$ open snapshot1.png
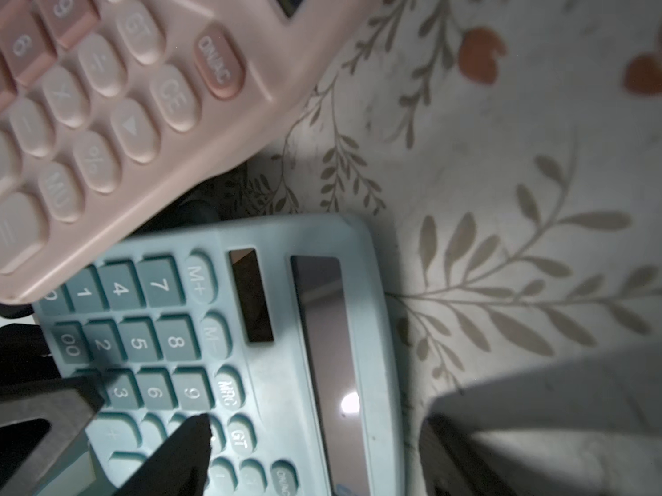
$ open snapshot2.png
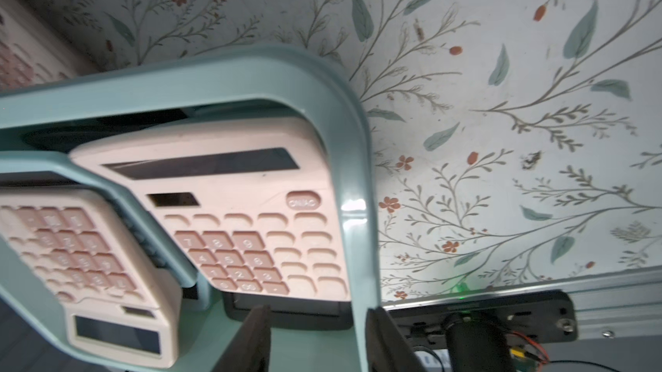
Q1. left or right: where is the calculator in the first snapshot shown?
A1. left

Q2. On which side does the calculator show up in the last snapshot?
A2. left

